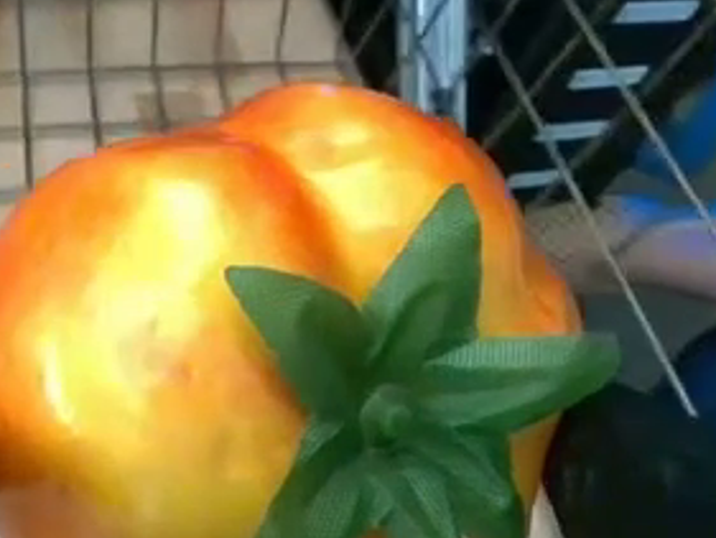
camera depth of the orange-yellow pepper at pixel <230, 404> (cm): 8.1
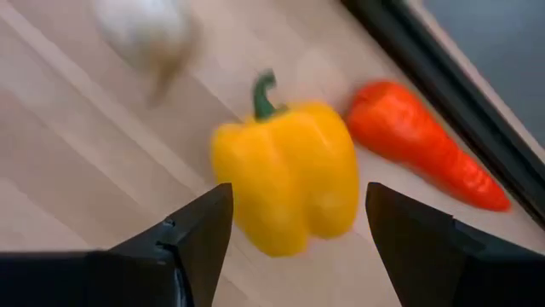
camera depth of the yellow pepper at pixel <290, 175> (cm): 12.5
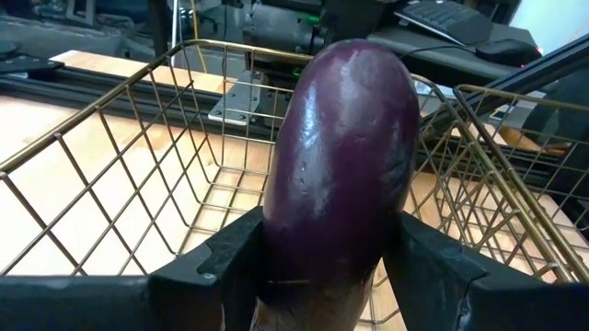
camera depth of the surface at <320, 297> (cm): 7.9
